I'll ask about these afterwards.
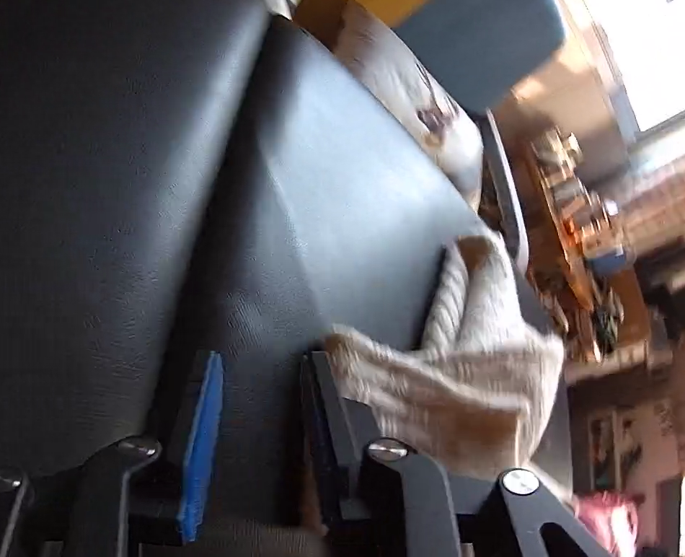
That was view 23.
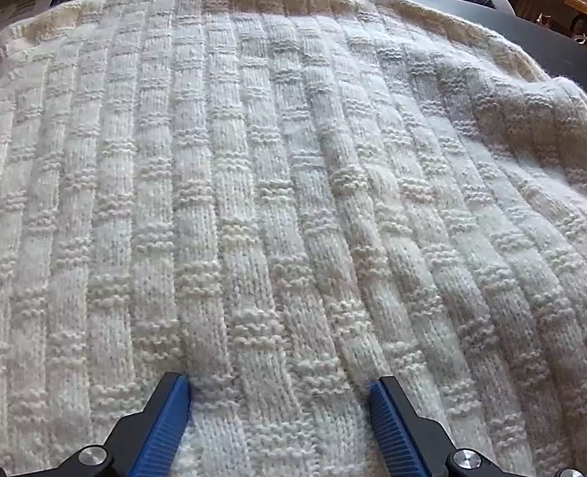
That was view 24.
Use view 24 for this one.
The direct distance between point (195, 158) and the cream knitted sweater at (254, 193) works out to 3.1 cm.
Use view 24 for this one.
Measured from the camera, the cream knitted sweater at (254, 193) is 14.9 cm away.
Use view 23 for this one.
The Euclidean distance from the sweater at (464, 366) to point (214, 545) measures 19.3 cm.
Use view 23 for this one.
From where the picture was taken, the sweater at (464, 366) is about 29.4 cm away.
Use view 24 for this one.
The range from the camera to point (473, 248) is 14.1 cm.
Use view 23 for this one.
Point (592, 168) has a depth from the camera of 161.8 cm.
